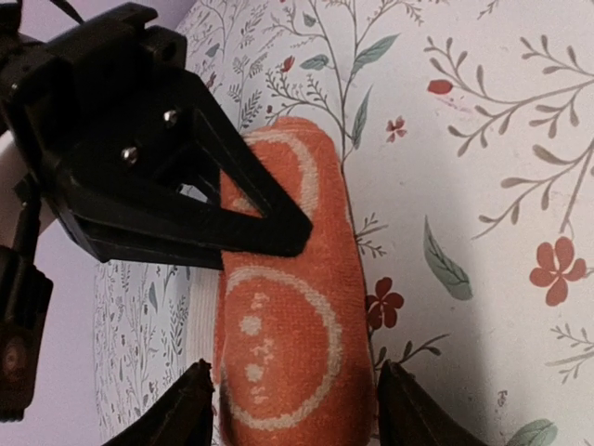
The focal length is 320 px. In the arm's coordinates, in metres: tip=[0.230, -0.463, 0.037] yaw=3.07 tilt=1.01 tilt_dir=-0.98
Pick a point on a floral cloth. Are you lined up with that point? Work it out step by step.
Floral cloth: at (455, 104)
Where the gripper would land if lowered vertically: (295, 379)
Gap right in the image ≈ 0.055 m
Gap up in the image ≈ 0.094 m
Image right, in the arm's axes = (cos(yaw), sin(yaw)) = (cos(3.07), sin(3.07)) = (-0.997, 0.072)
Image up, in the arm's axes = (-sin(yaw), cos(yaw)) = (-0.072, -0.997)
Move = gap right × image right + gap up × image up = 0.055 × (-0.997, 0.072) + 0.094 × (-0.072, -0.997) = (-0.062, -0.090) m
New position = tip + move = (0.230, -0.463) + (-0.062, -0.090) = (0.168, -0.553) m
Length of the move = √((-0.062)² + (-0.090)²) = 0.109 m
Lined up (within 0.02 m)? 0.109 ≥ 0.02, so no
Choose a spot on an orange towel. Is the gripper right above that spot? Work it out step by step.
Orange towel: at (293, 362)
Where the gripper would land if lowered vertically: (295, 379)
Gap right in the image ≈ 0.009 m
Gap up in the image ≈ 0.009 m
Image right, in the arm's axes = (cos(yaw), sin(yaw)) = (cos(3.07), sin(3.07)) = (-0.997, 0.072)
Image up, in the arm's axes = (-sin(yaw), cos(yaw)) = (-0.072, -0.997)
Move = gap right × image right + gap up × image up = 0.009 × (-0.997, 0.072) + 0.009 × (-0.072, -0.997) = (-0.010, -0.008) m
New position = tip + move = (0.230, -0.463) + (-0.010, -0.008) = (0.220, -0.471) m
Length of the move = √((-0.010)² + (-0.008)²) = 0.013 m
Lined up (within 0.02 m)? 0.013 < 0.02, so yes
